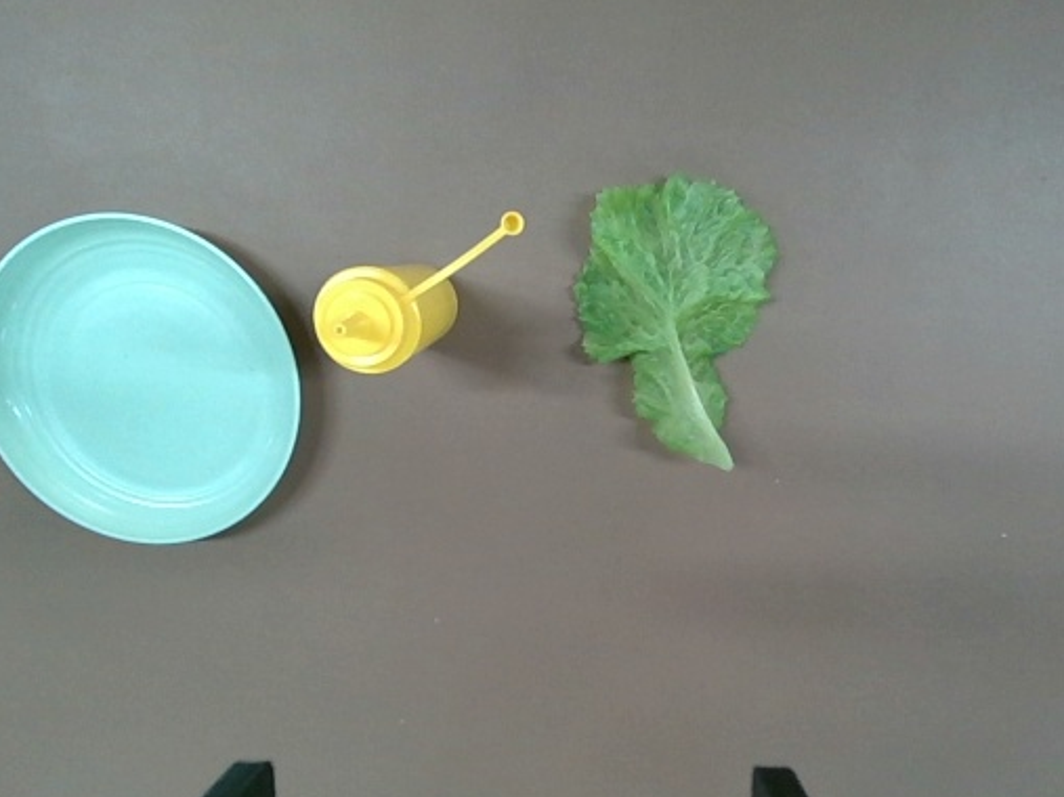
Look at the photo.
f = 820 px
Where in the image do you see the yellow squeeze bottle, and how far from the camera (in cm)? Format: JSON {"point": [382, 315], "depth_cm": 34.7}
Can you see the green lettuce leaf? Format: JSON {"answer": true}
Where in the image can you see the mint-green plate? Format: JSON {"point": [133, 378]}
